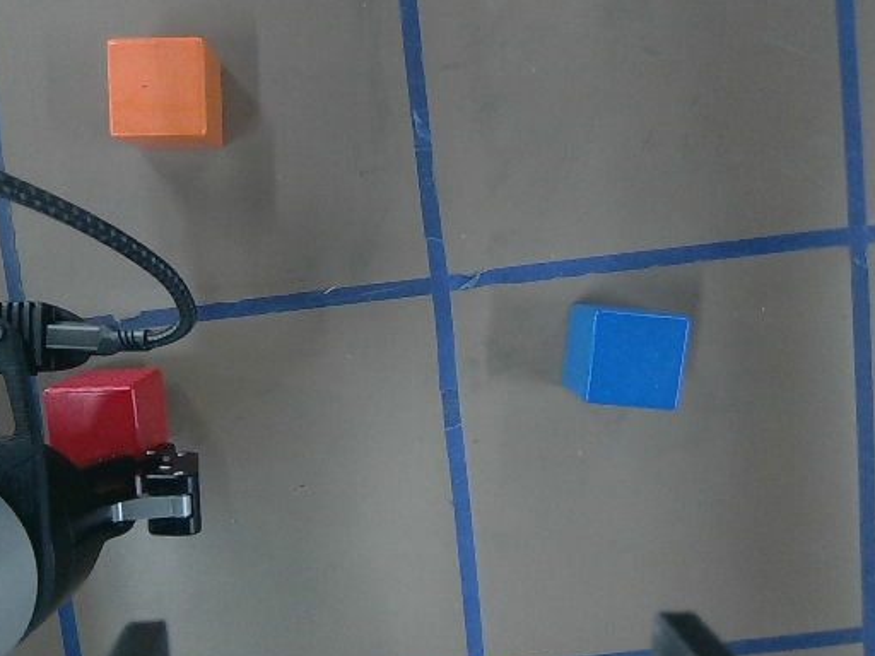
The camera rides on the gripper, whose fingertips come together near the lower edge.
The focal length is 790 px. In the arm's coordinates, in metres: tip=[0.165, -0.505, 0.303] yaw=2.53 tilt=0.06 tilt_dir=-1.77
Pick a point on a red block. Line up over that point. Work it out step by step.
Red block: pixel (106, 415)
Spot straight below the gripper: (382, 419)
Offset right in the image: about -0.139 m
Offset up in the image: about 0.014 m
Image right, in the arm's axes = (cos(yaw), sin(yaw)) = (cos(2.53), sin(2.53)) = (-0.819, 0.574)
Image up, in the arm's axes = (-sin(yaw), cos(yaw)) = (-0.574, -0.819)
Move = offset right * image right + offset up * image up = -0.139 * (-0.819, 0.574) + 0.014 * (-0.574, -0.819) = (0.106, -0.091) m
Goal = tip + move = (0.165, -0.505) + (0.106, -0.091) = (0.271, -0.596) m
Length of the move = sqrt(0.106^2 + (-0.091)^2) = 0.140 m
Lined up to begin with (within 0.02 m)? 0.140 >= 0.02, so no
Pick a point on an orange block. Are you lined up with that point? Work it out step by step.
Orange block: pixel (163, 79)
Spot straight below the gripper: (382, 419)
Offset right in the image: about -0.107 m
Offset up in the image: about 0.182 m
Image right, in the arm's axes = (cos(yaw), sin(yaw)) = (cos(2.53), sin(2.53)) = (-0.819, 0.574)
Image up, in the arm's axes = (-sin(yaw), cos(yaw)) = (-0.574, -0.819)
Move = offset right * image right + offset up * image up = -0.107 * (-0.819, 0.574) + 0.182 * (-0.574, -0.819) = (-0.017, -0.210) m
Goal = tip + move = (0.165, -0.505) + (-0.017, -0.210) = (0.148, -0.715) m
Length of the move = sqrt((-0.017)^2 + (-0.210)^2) = 0.211 m
Lined up (within 0.02 m)? 0.211 >= 0.02, so no
